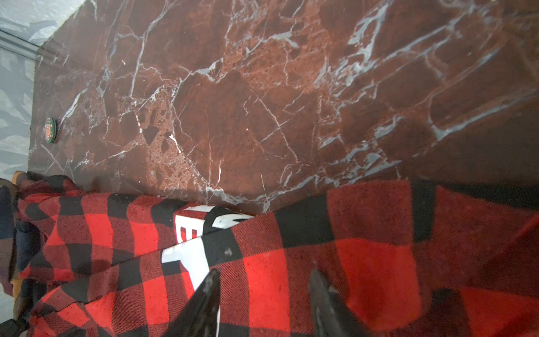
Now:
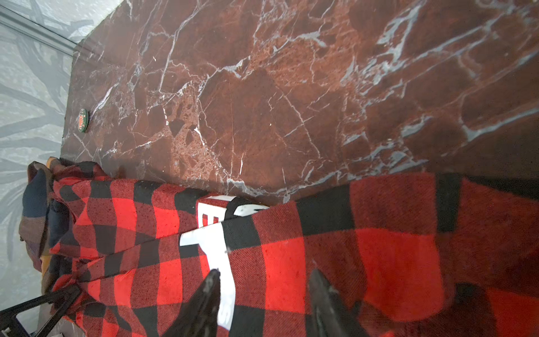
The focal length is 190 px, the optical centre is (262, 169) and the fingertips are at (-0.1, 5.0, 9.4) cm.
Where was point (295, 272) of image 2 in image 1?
[278, 285]
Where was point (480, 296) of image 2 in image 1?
[454, 299]
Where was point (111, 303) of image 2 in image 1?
[91, 328]
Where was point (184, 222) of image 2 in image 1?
[163, 236]
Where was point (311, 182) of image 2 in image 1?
[290, 187]
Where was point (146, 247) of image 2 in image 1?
[126, 266]
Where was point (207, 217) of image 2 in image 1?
[186, 230]
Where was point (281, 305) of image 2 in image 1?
[265, 322]
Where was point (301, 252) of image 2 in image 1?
[283, 264]
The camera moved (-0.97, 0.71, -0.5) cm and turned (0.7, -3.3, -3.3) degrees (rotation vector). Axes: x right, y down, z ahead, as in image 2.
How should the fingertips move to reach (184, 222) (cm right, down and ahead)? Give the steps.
Same point in image 1: (163, 236)
Lens distortion: small
Without the rotation = (163, 236) rotated by (-0.7, 3.3, 3.3) degrees = (173, 231)
Shift in x = 173 - 184 = -11 px
Pixels from centre = 173 - 262 = -89 px
Depth = (focal length * move right - pixels from centre * move ahead) / shift = (190 * (-0.97) - (-89) * (-0.5)) / (-11) = (-184.3 - 44.5) / (-11) = -228.8 / (-11) = 20.8 cm
Right of the camera ~ -8.6 cm
Down from the camera ~ 5.4 cm
Offset = (right, down, depth) - fingertips = (-8.6, 5.4, 20.8) - (-0.1, 5.0, 9.4) = (-8.5, 0.4, 11.4) cm
Would closing now pinch that exact spot? no
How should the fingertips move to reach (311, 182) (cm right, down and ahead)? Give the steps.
Same point in image 1: (290, 187)
Lens distortion: small
Without the rotation = (290, 187) rotated by (-0.7, 3.3, 3.3) degrees = (300, 191)
Shift in x = 300 - 311 = -11 px
Pixels from centre = 300 - 262 = 38 px
Depth = (focal length * move right - pixels from centre * move ahead) / shift = (190 * (-0.97) - 38 * (-0.5)) / (-11) = (-184.3 - (-19)) / (-11) = -165.3 / (-11) = 15.0 cm
Right of the camera = (x - centre x) * depth / focal length = (311 - 262) * 15.0 / 190 = 3.9 cm
Down from the camera = (y - centre y) * depth / focal length = (182 - 169) * 15.0 / 190 = 1.0 cm
Offset = (right, down, depth) - fingertips = (3.9, 1.0, 15.0) - (-0.1, 5.0, 9.4) = (4.0, -4.0, 5.6) cm
Would closing now pinch that exact spot? no
